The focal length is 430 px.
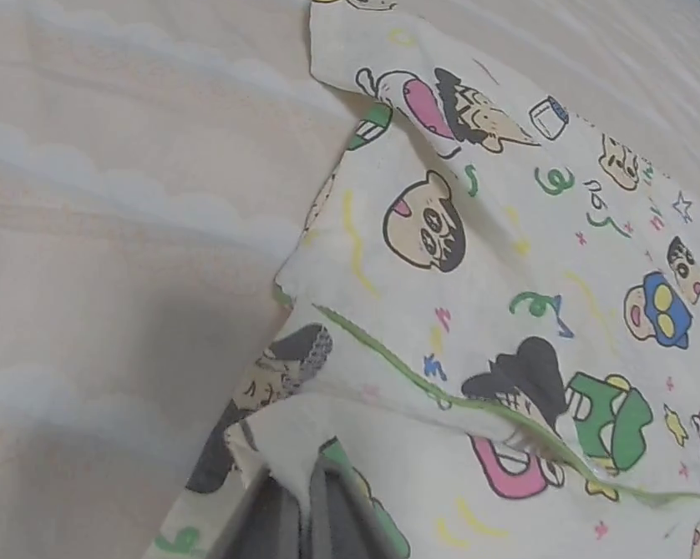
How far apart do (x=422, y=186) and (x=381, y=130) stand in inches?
1.16

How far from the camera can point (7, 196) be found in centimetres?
12.2

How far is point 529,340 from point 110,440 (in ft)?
0.51

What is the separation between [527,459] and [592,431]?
0.159 ft

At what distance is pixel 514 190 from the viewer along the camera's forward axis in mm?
200

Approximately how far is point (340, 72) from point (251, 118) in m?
0.05

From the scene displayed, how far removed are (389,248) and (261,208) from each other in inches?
1.99

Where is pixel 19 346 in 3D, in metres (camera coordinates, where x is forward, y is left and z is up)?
(0.110, 0.100, -0.023)

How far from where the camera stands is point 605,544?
5.87 inches

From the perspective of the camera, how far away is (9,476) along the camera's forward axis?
96mm

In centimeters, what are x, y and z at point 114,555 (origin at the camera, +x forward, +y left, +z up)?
(9.9, 6.3, -7.9)

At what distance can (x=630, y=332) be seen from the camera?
20.4cm

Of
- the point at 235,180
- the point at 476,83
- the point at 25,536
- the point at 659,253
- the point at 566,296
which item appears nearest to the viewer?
the point at 25,536

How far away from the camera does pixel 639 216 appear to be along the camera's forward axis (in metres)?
0.25

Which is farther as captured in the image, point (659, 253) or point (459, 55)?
point (659, 253)

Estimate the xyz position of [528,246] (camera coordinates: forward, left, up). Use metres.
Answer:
(0.190, -0.081, 0.014)

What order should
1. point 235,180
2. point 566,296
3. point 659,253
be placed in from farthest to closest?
point 659,253, point 566,296, point 235,180

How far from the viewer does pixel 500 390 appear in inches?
6.14

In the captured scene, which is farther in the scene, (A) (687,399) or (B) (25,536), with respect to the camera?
(A) (687,399)

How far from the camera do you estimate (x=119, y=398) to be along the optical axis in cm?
11.8

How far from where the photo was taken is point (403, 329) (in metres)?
0.15

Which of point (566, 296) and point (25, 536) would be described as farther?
point (566, 296)

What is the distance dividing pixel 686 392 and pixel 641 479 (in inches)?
2.91
